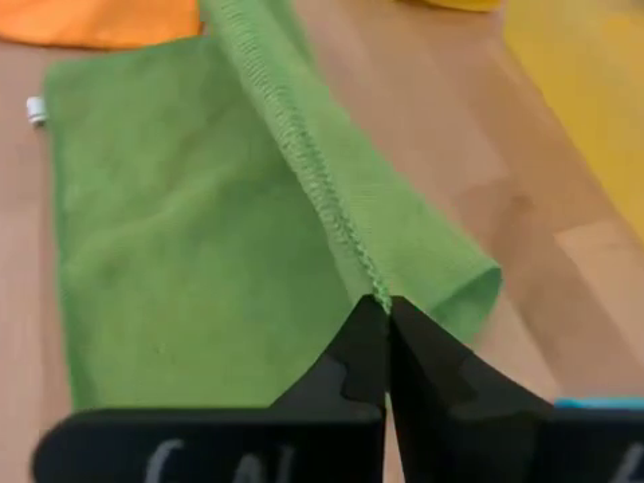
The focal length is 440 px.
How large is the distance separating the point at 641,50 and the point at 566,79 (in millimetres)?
116

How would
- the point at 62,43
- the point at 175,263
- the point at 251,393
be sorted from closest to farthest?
the point at 251,393 < the point at 175,263 < the point at 62,43

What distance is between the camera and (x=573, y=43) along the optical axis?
0.29m

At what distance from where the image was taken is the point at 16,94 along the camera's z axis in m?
0.32

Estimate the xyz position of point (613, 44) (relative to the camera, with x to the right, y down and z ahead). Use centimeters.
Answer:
(24.1, -16.2, 34.0)

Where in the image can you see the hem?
(303, 148)

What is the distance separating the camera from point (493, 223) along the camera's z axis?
0.833ft

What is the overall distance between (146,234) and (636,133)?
0.33 meters

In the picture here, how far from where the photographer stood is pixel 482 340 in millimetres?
218

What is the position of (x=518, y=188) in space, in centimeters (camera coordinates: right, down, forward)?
(12.5, -3.4, 26.7)

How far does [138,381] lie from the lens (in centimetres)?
21.1

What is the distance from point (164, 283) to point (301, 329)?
0.08m

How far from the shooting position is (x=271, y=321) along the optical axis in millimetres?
226

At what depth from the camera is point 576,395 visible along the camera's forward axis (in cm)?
20.2

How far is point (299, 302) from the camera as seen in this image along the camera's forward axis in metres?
0.23

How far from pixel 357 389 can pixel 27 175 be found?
29.3 centimetres

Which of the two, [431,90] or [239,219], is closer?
[239,219]

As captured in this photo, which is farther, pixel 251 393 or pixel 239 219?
pixel 239 219
